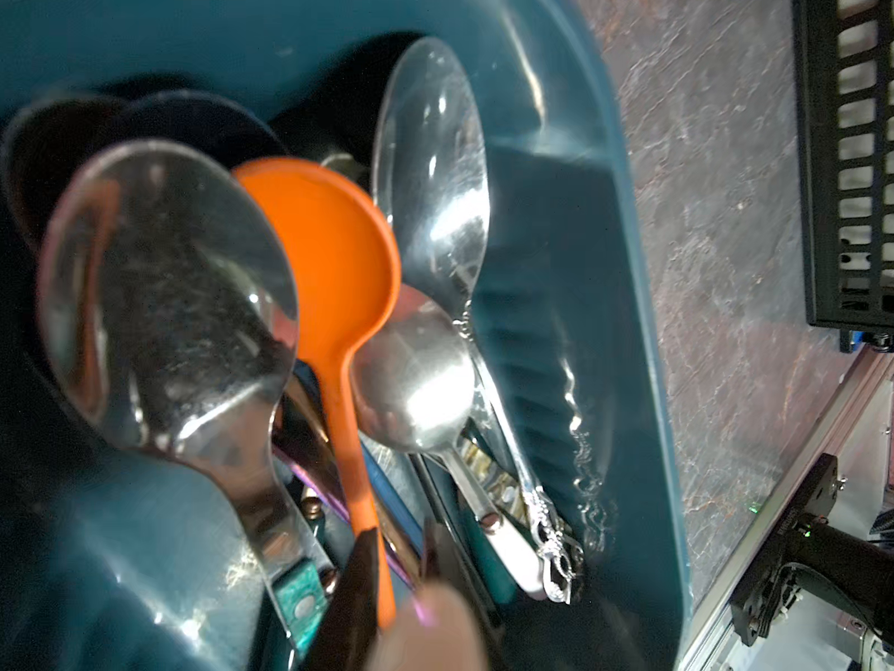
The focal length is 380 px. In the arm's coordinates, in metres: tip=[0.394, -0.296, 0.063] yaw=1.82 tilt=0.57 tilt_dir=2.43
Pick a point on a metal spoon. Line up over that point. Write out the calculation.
Metal spoon: pixel (431, 173)
Spot straight below the gripper: (381, 517)
Gap right in the image ≈ 0.011 m
Gap up in the image ≈ 0.086 m
Image right, in the arm's axes = (cos(yaw), sin(yaw)) = (cos(1.82), sin(1.82)) = (-0.247, 0.969)
Image up, in the arm's axes = (-sin(yaw), cos(yaw)) = (-0.969, -0.247)
Move = gap right · image right + gap up · image up = 0.011 · (-0.247, 0.969) + 0.086 · (-0.969, -0.247) = (-0.086, -0.011) m
Target = tip + move = (0.394, -0.296) + (-0.086, -0.011) = (0.308, -0.307) m
Length of the move = √((-0.086)² + (-0.011)²) = 0.087 m
Already lined up (within 0.02 m)? 0.087 ≥ 0.02, so no
